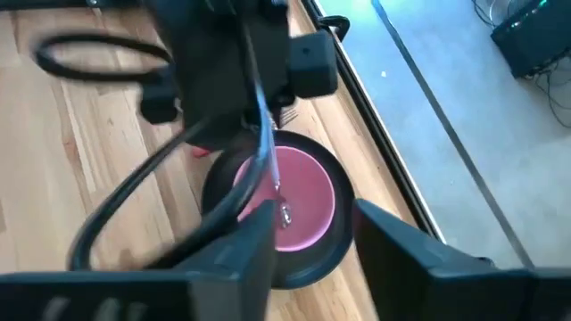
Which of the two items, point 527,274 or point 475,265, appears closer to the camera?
point 527,274

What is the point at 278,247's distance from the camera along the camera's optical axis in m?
0.423

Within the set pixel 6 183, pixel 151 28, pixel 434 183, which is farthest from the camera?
pixel 434 183

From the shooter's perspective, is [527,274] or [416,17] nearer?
[527,274]

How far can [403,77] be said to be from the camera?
1.993m

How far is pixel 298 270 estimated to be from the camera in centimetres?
44.9

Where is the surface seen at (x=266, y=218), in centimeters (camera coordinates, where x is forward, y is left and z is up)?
(8.7, 0.7, -1.7)

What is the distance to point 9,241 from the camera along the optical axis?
0.366 metres

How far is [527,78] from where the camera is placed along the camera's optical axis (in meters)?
2.405

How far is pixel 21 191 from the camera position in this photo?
0.390 meters

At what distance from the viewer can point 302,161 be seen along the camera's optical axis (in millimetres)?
450

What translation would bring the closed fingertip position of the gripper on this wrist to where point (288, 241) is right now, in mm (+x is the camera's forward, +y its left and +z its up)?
(322, 12, -100)

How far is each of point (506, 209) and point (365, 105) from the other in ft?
5.785

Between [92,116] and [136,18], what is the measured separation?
0.715ft

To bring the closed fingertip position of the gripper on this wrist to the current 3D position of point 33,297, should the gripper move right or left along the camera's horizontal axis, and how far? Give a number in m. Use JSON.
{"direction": "left", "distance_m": 0.042}

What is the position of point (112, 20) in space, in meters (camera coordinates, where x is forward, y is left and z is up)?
(0.522, 0.324, 0.257)

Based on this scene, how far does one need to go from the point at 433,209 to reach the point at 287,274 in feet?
4.822

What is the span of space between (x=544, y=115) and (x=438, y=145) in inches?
47.53

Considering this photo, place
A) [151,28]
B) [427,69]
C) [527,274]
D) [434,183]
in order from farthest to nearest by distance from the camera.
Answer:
[427,69] > [434,183] > [151,28] > [527,274]

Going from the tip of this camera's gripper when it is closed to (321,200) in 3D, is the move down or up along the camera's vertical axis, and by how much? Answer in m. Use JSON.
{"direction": "down", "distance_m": 0.041}

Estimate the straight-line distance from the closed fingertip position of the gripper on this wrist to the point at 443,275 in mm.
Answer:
57

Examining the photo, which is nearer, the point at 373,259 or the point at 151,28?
the point at 373,259

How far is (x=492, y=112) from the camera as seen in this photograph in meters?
2.123

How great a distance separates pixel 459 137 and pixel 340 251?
6.021ft

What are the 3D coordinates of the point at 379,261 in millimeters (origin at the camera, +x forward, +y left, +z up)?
(83, -26, -29)

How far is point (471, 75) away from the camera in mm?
2212

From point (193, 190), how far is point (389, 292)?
42.0cm
